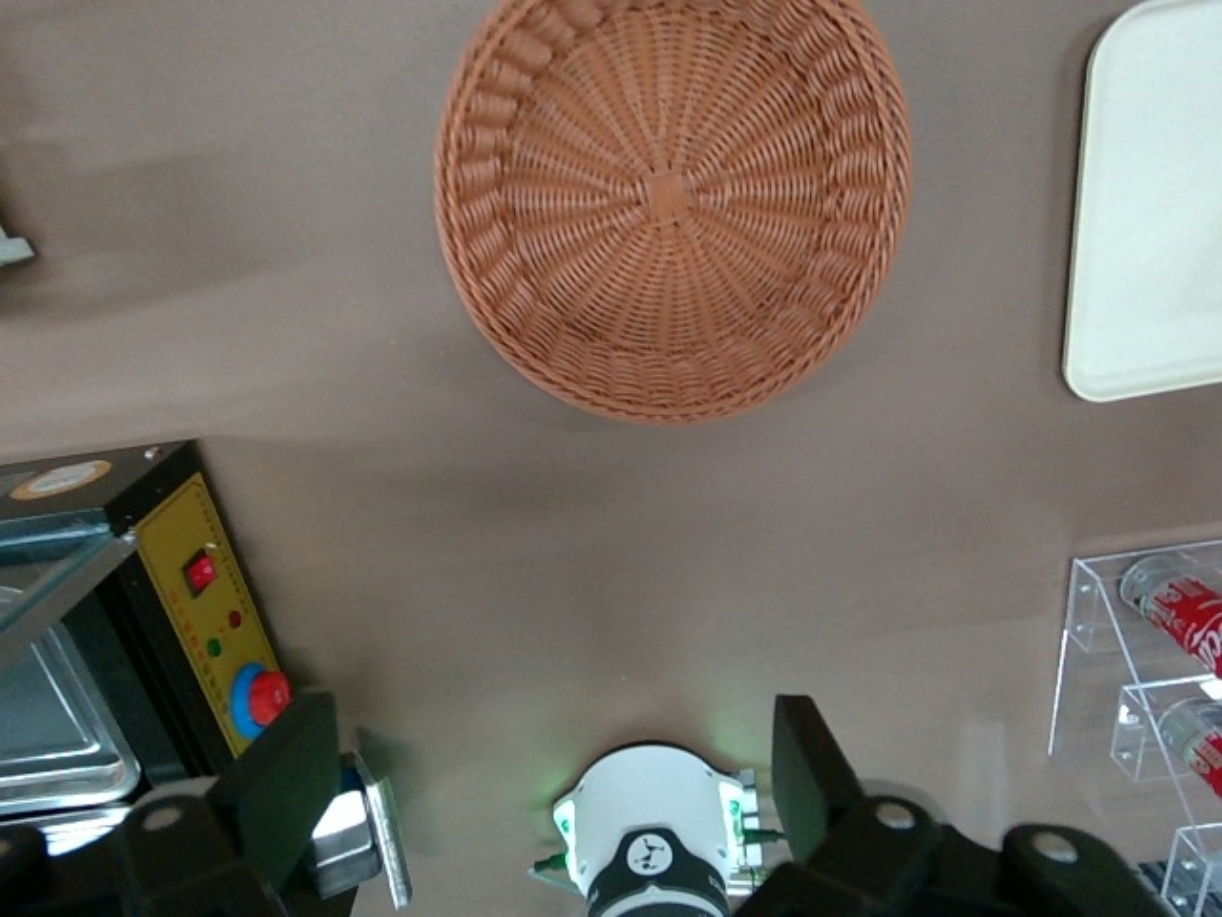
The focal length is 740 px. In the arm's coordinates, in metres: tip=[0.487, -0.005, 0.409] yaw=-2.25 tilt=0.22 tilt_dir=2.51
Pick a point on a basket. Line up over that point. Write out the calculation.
Basket: at (671, 201)
Going straight down, the gripper lands at: (589, 331)
Gap right in the picture ~ 0.057 m
Gap up in the picture ~ 0.087 m
Picture right, in the arm's axes = (cos(yaw), sin(yaw)) = (cos(-2.25), sin(-2.25)) = (-0.628, -0.778)
Picture up, in the arm's axes = (-sin(yaw), cos(yaw)) = (0.778, -0.628)
Move = gap right * picture right + gap up * picture up = 0.057 * (-0.628, -0.778) + 0.087 * (0.778, -0.628) = (0.032, -0.099) m
Target = tip + move = (0.487, -0.005) + (0.032, -0.099) = (0.519, -0.104) m
Distance to move = sqrt(0.032**2 + (-0.099)**2) = 0.104 m
Lined up already (within 0.02 m)? 0.104 >= 0.02, so no
